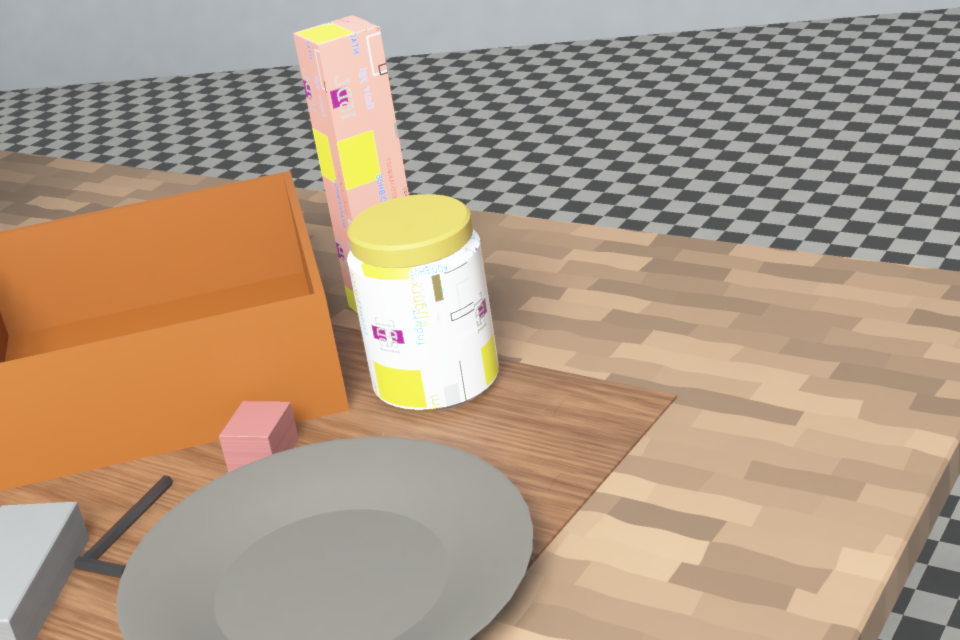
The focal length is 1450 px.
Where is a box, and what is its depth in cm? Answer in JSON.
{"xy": [351, 123], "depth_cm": 94.1}
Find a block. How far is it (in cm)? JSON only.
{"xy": [258, 432], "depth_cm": 84.6}
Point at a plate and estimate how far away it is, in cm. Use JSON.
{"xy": [333, 548], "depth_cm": 77.7}
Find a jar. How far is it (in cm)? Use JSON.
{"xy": [422, 302], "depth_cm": 84.9}
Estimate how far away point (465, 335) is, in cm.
87.0
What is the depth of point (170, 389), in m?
0.874
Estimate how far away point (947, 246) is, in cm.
241.1
